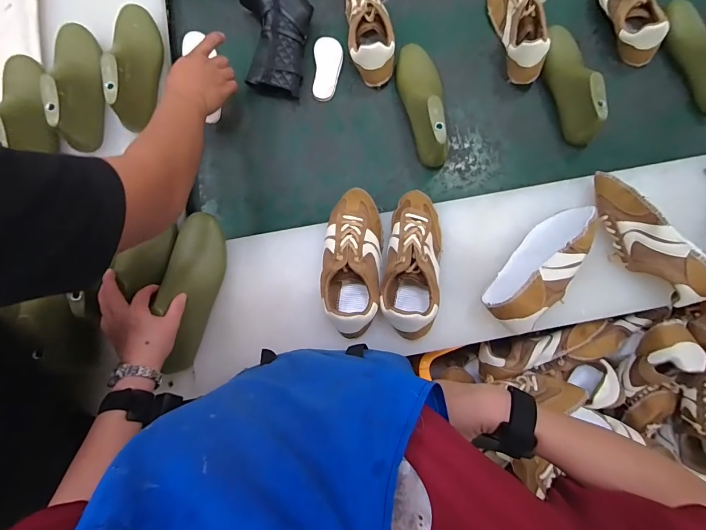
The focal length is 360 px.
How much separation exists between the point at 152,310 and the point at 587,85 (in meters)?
0.806

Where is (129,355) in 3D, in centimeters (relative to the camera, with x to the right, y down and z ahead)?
(-28.3, 11.4, 45.7)

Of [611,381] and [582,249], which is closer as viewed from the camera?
[582,249]

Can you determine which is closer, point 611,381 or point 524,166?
point 611,381

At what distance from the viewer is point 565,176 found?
0.667 metres

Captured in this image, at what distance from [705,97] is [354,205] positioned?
73.7 cm

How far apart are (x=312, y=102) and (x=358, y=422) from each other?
646 mm

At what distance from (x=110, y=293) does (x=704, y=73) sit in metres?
1.107

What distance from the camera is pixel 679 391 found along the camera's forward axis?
608mm

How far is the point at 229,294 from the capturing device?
0.582 meters

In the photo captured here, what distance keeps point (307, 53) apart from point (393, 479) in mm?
779

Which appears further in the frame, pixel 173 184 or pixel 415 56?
pixel 415 56

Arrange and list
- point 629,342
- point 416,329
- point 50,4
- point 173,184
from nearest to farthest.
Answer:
point 173,184 < point 416,329 < point 629,342 < point 50,4

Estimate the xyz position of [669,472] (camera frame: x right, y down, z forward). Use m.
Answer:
(0.264, 0.173, 0.300)

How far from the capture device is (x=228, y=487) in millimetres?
207

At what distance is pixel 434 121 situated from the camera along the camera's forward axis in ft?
2.019

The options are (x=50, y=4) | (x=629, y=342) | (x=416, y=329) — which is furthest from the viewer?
(x=50, y=4)

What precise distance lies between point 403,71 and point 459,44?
0.546ft

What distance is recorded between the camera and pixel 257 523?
19.1 centimetres

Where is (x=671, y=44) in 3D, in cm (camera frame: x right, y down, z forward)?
(64.3, -44.4, 72.8)

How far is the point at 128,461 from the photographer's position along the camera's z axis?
212 mm

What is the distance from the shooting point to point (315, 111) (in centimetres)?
71.8

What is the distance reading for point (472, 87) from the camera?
73.8cm
